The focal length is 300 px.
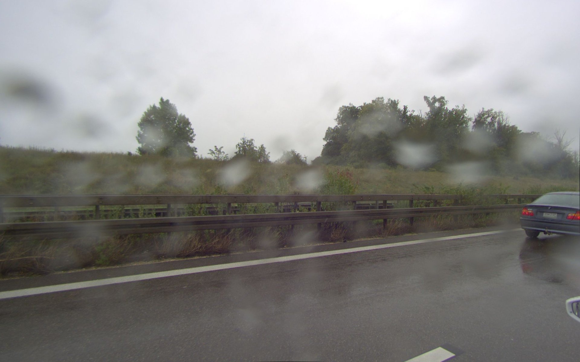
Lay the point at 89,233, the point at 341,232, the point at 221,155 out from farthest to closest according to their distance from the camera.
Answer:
the point at 221,155 → the point at 341,232 → the point at 89,233

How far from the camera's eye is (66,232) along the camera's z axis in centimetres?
527

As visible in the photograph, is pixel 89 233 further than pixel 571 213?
No

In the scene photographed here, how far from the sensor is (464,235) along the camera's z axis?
8.72 metres

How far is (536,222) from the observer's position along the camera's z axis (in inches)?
325

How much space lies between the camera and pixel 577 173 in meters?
7.70

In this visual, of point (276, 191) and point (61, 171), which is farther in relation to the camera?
point (61, 171)

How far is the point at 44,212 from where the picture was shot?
20.9 ft

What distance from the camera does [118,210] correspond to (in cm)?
767

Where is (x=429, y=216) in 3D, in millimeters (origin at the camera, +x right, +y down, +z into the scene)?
(4795, 1121, 10399)

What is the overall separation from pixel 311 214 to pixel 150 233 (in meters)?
3.95

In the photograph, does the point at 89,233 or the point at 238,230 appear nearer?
the point at 89,233

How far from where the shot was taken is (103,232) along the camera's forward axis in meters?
5.52

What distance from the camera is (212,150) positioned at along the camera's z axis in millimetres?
39031

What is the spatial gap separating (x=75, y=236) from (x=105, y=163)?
29.4 meters

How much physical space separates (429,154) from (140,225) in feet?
259

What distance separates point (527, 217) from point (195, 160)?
1346 inches

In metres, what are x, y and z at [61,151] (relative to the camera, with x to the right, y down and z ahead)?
(-23.69, -3.13, 30.56)

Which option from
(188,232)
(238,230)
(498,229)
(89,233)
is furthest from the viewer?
(498,229)

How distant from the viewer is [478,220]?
11.6 metres

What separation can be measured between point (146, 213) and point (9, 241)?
2.43 metres

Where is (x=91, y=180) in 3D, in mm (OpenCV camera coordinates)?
(-18301, -226, 27110)

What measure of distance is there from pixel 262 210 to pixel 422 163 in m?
74.7
